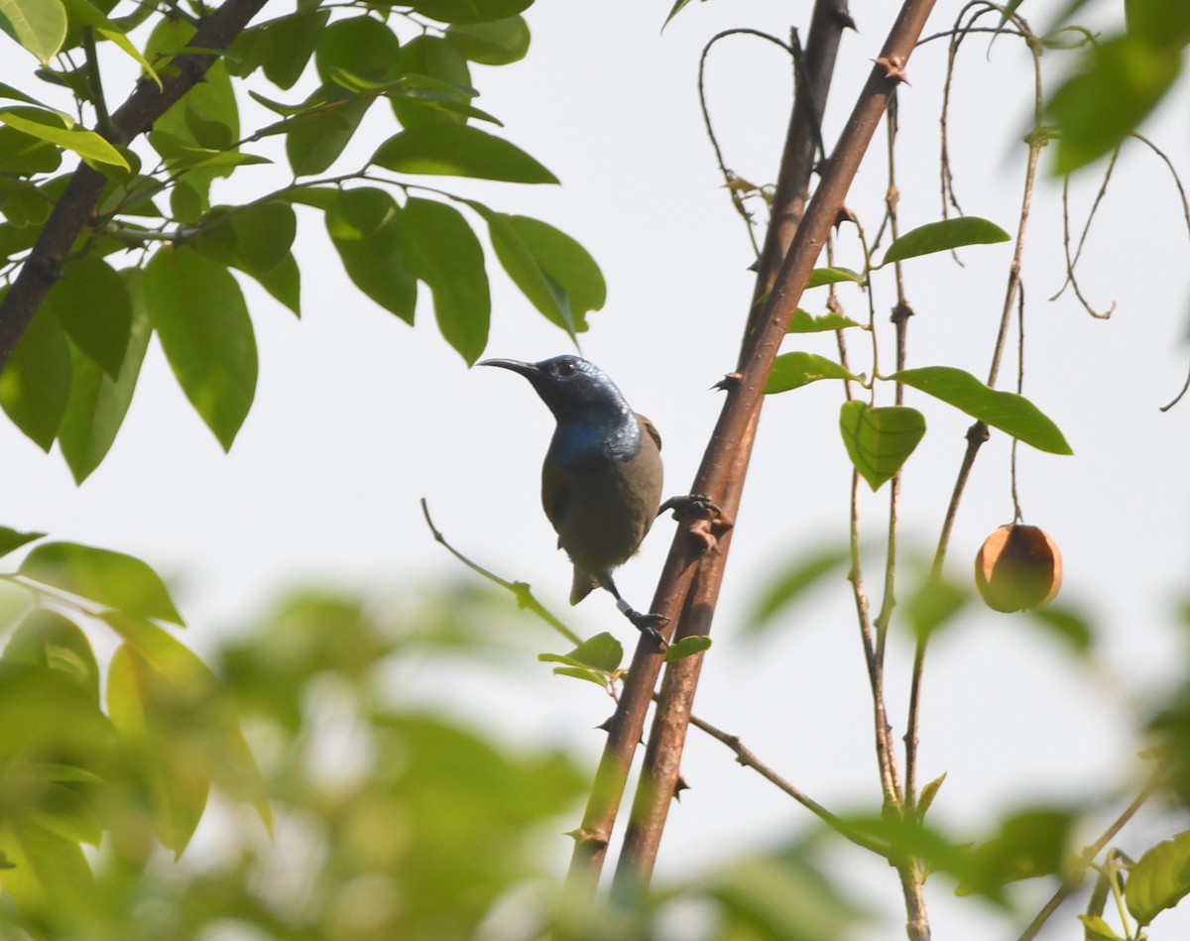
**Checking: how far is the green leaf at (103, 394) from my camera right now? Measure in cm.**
92.3 centimetres

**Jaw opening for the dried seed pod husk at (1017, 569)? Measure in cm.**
3.7 centimetres

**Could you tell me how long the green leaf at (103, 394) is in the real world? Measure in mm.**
96 millimetres

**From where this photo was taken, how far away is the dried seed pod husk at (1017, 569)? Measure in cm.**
86.4 centimetres

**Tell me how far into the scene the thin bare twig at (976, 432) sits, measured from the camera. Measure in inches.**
33.6 inches

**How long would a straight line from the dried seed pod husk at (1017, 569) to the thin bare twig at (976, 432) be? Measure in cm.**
5.9 centimetres

